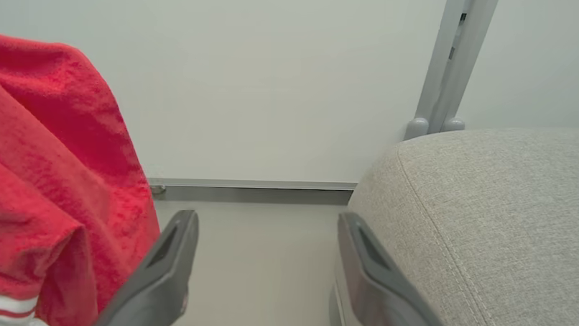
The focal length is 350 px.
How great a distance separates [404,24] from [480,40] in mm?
133

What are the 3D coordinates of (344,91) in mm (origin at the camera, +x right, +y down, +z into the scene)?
(99, -128, 667)

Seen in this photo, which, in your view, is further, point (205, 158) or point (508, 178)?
point (205, 158)

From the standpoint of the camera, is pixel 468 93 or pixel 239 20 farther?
pixel 468 93

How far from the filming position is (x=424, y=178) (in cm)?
36.4

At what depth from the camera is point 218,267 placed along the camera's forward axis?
0.652 m

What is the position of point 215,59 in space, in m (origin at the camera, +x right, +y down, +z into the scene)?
(-0.131, -0.182, 0.625)

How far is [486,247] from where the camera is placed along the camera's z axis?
277mm

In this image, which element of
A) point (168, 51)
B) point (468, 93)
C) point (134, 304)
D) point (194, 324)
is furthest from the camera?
point (468, 93)

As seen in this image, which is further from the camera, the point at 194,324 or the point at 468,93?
the point at 468,93

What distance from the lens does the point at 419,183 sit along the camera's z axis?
14.23 inches

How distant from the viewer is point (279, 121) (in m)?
0.694

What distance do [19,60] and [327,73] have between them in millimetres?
515

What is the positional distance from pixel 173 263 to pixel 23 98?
0.589 feet

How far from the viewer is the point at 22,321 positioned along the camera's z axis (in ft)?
0.525

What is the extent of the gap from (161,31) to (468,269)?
1.852 ft

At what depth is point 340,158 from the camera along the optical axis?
29.26 inches

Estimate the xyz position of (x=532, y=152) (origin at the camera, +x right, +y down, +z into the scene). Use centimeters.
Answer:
(23.8, -0.9, 36.7)

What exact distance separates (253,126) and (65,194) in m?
0.529

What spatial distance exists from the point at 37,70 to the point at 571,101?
0.832 metres

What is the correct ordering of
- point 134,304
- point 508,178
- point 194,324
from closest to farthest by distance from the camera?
1. point 134,304
2. point 508,178
3. point 194,324

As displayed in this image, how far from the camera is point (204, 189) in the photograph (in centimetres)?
85.3

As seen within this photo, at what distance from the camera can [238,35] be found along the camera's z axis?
607 mm
